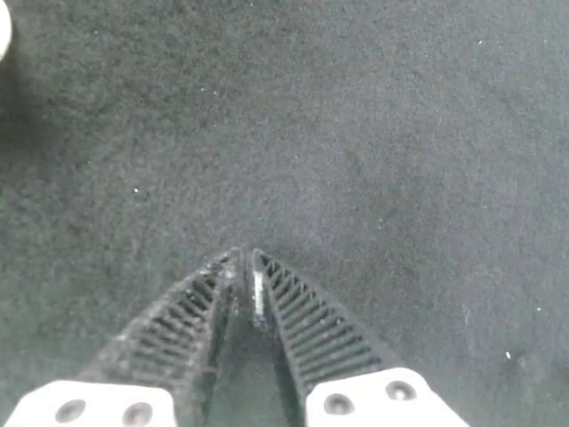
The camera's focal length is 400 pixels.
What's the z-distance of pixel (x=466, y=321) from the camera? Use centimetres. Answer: I'd say 17.8 centimetres.
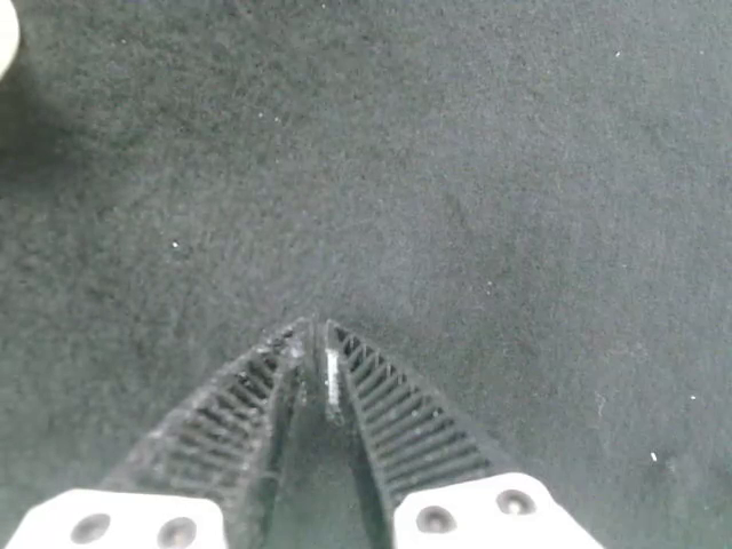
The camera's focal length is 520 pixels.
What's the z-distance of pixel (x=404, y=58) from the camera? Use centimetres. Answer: I'd say 17.2 centimetres.
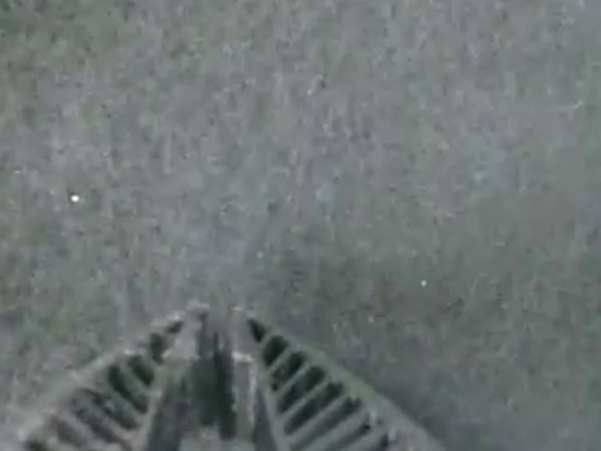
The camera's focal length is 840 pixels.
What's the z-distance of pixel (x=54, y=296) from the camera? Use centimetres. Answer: I'd say 14.2 centimetres.
